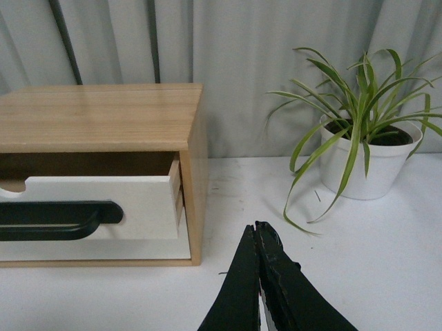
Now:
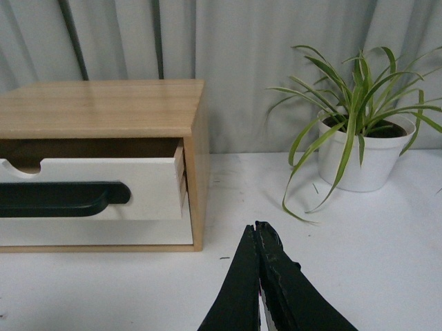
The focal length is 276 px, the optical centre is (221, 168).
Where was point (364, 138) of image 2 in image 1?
[370, 146]
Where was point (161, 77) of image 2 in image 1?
[158, 81]
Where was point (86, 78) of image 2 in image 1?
[80, 82]
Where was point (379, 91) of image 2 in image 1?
[384, 96]
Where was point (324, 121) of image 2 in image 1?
[326, 127]
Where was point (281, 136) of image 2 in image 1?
[282, 141]
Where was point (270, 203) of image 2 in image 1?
[271, 212]
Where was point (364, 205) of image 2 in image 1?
[369, 214]
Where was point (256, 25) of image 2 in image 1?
[256, 26]
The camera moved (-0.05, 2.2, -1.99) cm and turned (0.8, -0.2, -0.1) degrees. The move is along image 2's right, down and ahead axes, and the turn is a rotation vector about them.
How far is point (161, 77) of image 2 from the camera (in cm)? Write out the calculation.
In image 1: (158, 81)
Lens distortion: small
With the camera's turn undone = (158, 81) rotated by (-0.8, 0.2, 0.1) degrees = (159, 85)
Disparity in y = 85 - 77 = 8 px, too small to triangulate
Estimated depth ≈ 58.2 cm
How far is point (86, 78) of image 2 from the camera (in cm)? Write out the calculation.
In image 1: (80, 82)
Lens distortion: small
With the camera's turn undone = (80, 82) rotated by (-0.8, 0.2, 0.1) degrees = (82, 86)
Disparity in y = 86 - 78 = 8 px, too small to triangulate
Estimated depth ≈ 59.0 cm
